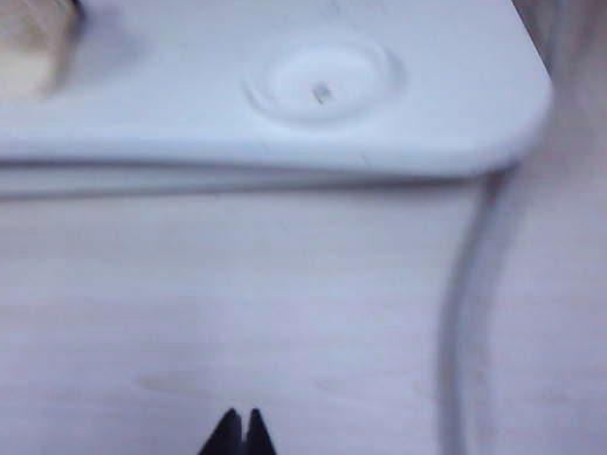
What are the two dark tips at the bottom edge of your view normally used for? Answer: They look like gripper fingertips, which are normally used for grasping and holding things.
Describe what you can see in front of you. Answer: A white, flat object with a rounded corner and a circular recess lies on a pale wood-grain surface. A grey cable-like strip runs down the right side, and part of a beige object shows at the top left. Two dark tips, probably my gripper's, poke in at the bottom, and the view is blurry.
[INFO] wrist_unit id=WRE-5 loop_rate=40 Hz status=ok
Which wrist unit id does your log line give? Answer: The log line gives the wrist unit id as WRE-5.
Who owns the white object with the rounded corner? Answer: I can't tell from the photo.
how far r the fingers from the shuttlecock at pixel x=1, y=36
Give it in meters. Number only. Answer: 0.273
